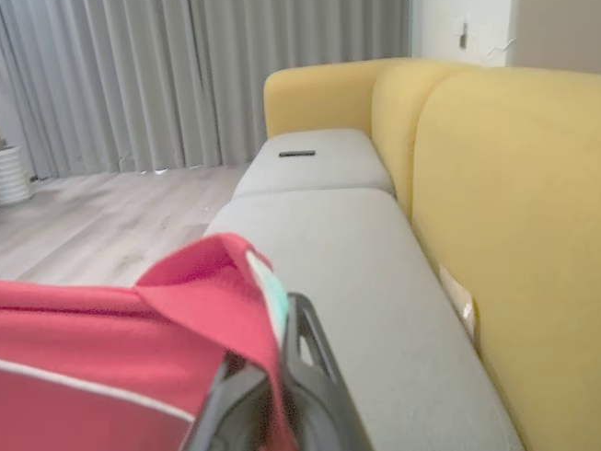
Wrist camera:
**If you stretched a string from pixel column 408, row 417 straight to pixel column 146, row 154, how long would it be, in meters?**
Somewhere around 3.519 meters.

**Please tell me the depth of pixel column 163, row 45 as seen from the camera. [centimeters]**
Somewhere near 340.7 centimeters.

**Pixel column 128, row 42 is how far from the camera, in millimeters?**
I'd say 3407 millimeters.

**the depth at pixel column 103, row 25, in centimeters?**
The camera is 336.7 centimeters from pixel column 103, row 25.

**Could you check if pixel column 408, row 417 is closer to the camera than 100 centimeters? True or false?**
true

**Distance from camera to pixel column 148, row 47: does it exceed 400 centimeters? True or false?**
false

